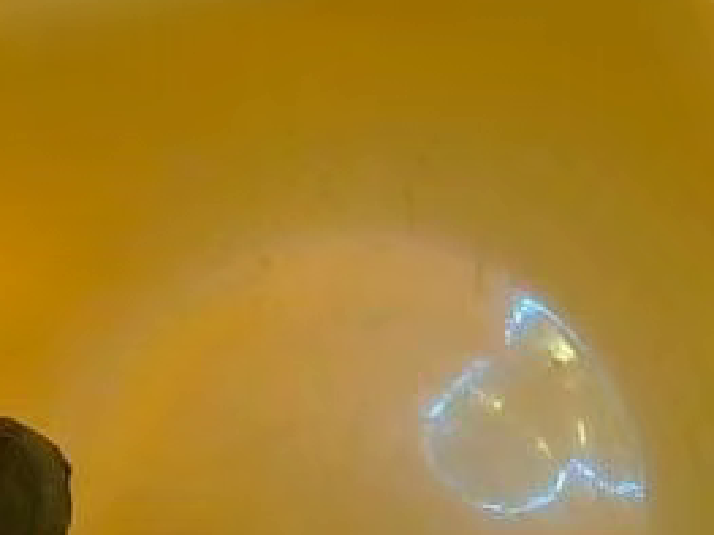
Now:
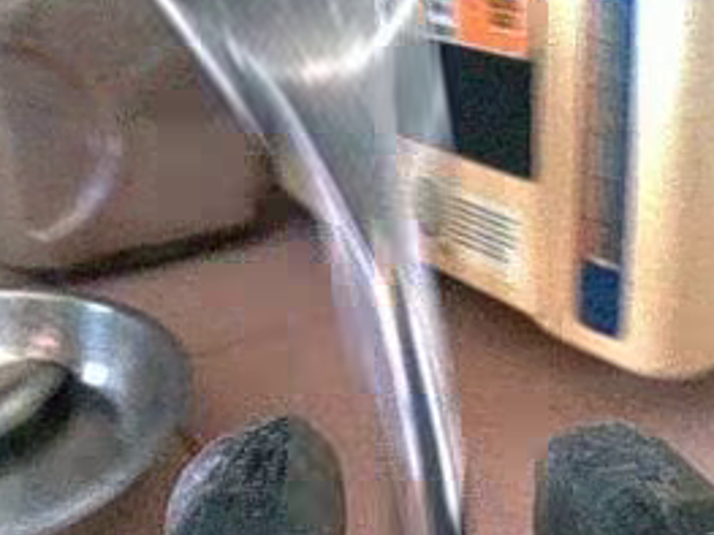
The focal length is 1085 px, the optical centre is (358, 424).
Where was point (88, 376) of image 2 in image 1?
out of view
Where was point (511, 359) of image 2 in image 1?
out of view
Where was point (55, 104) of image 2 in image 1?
out of view
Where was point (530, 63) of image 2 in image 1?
out of view
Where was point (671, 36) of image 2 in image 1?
out of view
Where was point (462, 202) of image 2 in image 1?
out of view
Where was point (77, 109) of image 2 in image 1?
out of view
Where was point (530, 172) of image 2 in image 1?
out of view
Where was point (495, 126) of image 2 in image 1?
out of view
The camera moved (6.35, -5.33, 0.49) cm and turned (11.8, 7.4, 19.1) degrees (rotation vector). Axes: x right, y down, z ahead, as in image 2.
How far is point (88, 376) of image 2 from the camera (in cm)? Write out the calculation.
Match in image 1: out of view, so can't triangulate
Estimated depth ~ 33.1 cm
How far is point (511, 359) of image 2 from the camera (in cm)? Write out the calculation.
Match in image 1: out of view, so can't triangulate
Estimated depth ~ 35.0 cm
